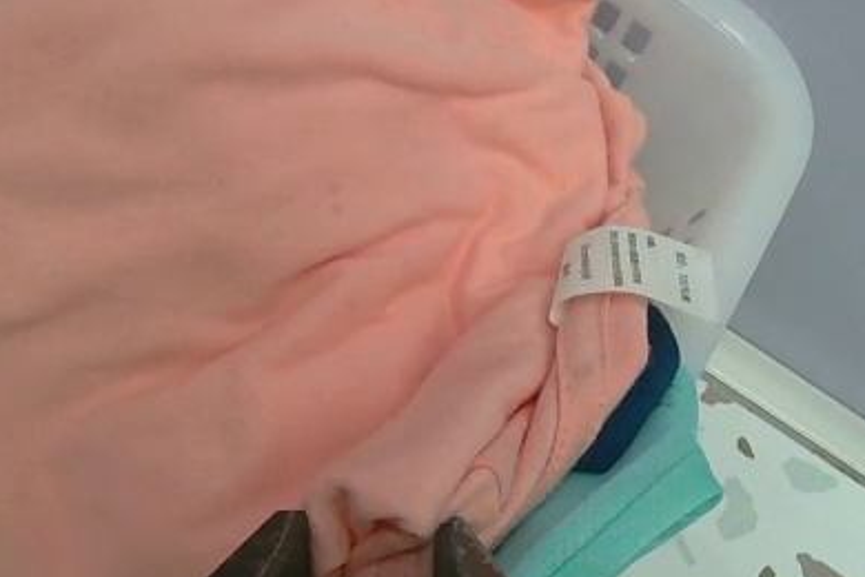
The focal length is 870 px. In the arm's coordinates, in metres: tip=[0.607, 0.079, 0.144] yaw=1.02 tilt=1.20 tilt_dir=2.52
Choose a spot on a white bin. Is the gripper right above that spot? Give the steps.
White bin: pixel (710, 76)
Where the gripper would land: (370, 536)
Error right in the picture ≈ 0.090 m
Error up in the picture ≈ 0.127 m
Picture right, in the arm's axes = (cos(yaw), sin(yaw)) = (cos(1.02), sin(1.02)) = (0.523, 0.852)
Picture up, in the arm's axes = (-sin(yaw), cos(yaw)) = (-0.852, 0.523)
Move = error right × picture right + error up × picture up = 0.090 × (0.523, 0.852) + 0.127 × (-0.852, 0.523) = (-0.061, 0.143) m
New position = tip + move = (0.607, 0.079) + (-0.061, 0.143) = (0.546, 0.222) m
Length of the move = √((-0.061)² + 0.143²) = 0.155 m
Lined up (within 0.02 m)? 0.155 ≥ 0.02, so no
